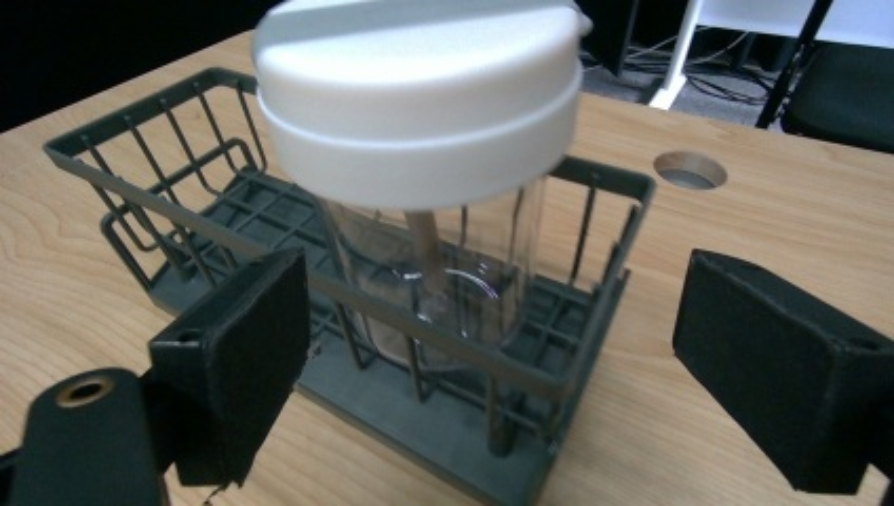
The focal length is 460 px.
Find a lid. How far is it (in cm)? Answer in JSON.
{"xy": [418, 89], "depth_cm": 8.6}
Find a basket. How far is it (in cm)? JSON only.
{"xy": [169, 157], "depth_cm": 37.5}
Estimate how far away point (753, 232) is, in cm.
28.2
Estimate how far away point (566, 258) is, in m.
0.270
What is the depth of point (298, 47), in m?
0.096
